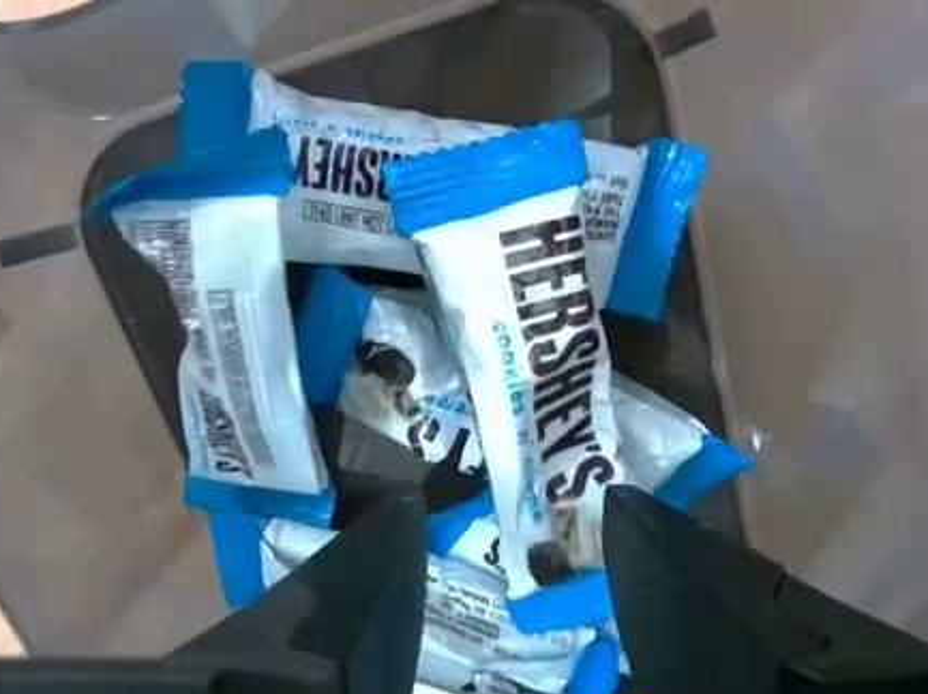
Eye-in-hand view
1. Forward gap along the tool axis between gripper tips and the blue-and-white bars at 517,341 in inches? Just the number.
0.6
2. Teleop question: on the wrist feed, do I drive up or down to aim at the blue-and-white bars at 517,341?
up
